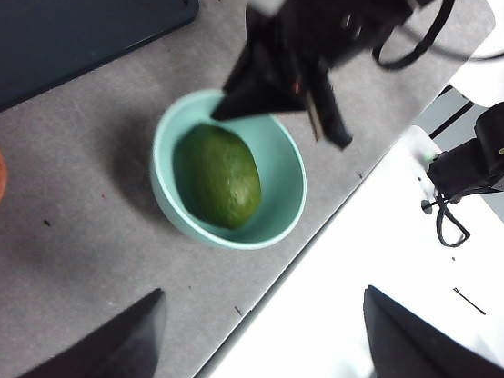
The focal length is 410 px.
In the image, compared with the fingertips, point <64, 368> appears lower.
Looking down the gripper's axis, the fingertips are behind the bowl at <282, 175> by 9.2 inches.
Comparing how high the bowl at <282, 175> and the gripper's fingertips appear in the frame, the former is higher.
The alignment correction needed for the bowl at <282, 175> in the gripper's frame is 0.5 inches right and 1.3 inches down.
